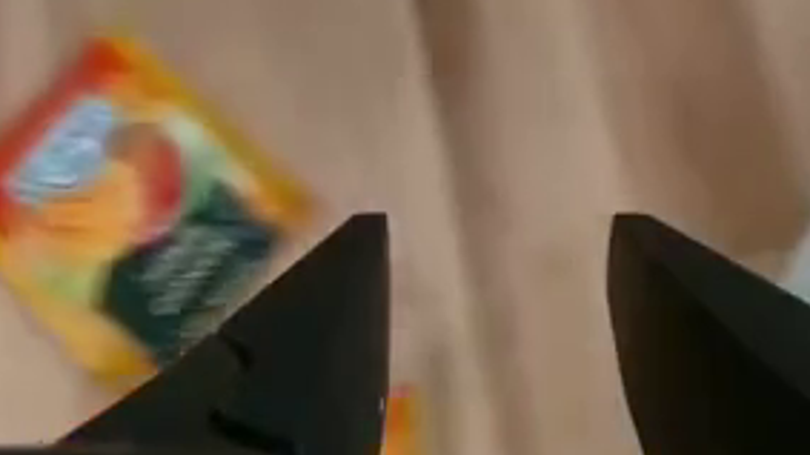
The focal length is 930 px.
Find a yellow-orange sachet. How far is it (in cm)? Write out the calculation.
Location: (124, 218)
Edge pixels: (29, 308), (219, 118)
Span in the image = √((219 − 29)² + (308 − 118)²) = 269 px
Physical span ≈ 6.7 cm
Depth = focal length × physical span / span in the image = 930 × 6.7 / 269 = 23.2 cm
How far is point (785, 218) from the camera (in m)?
0.231
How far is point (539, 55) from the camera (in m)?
0.246
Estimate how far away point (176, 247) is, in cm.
23.3
